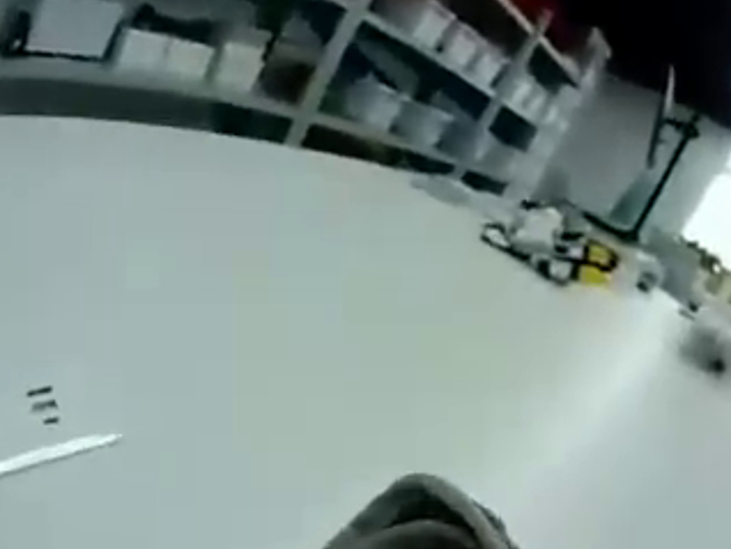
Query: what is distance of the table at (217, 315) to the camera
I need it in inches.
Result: 12.0 in.
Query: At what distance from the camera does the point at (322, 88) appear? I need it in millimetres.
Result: 2171 mm.
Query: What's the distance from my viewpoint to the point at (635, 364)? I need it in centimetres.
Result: 55.0 cm.
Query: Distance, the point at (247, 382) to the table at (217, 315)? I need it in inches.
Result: 2.6 in.
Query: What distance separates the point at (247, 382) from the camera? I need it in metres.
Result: 0.255 m.
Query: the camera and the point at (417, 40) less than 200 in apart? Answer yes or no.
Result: Yes.
